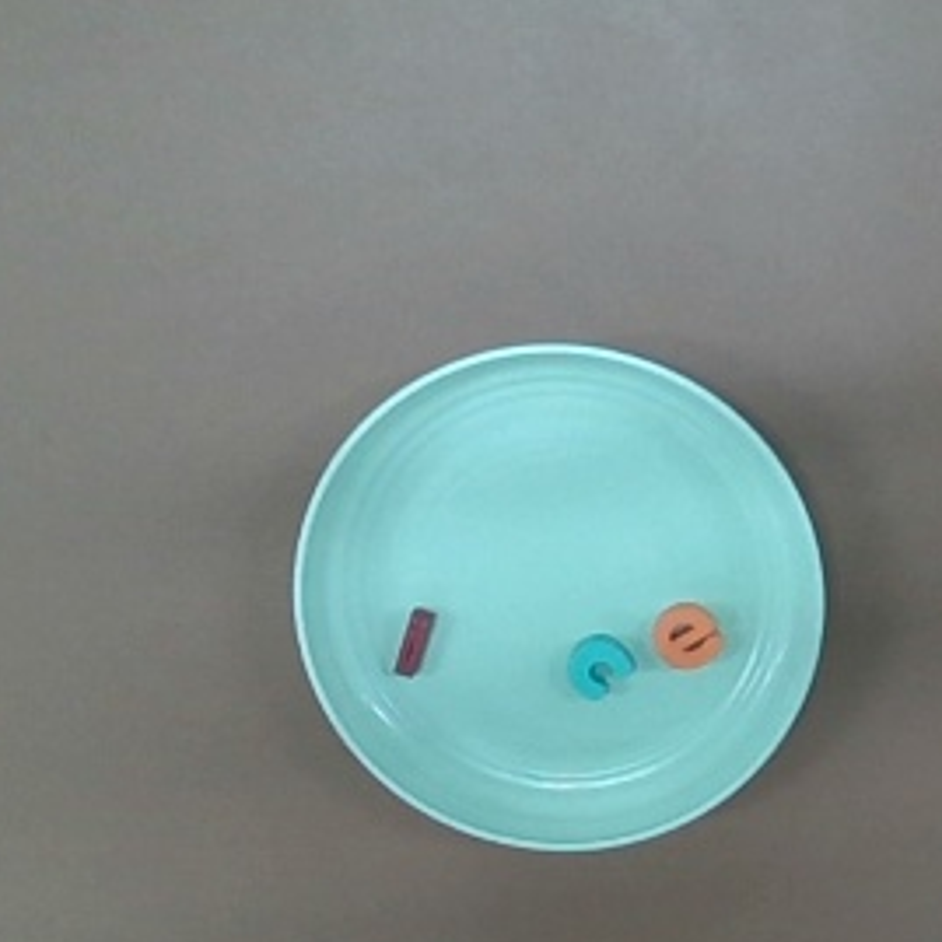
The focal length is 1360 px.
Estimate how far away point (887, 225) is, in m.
0.486
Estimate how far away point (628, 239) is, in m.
0.489
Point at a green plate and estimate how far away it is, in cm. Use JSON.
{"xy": [541, 495], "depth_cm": 51.2}
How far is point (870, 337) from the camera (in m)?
0.498
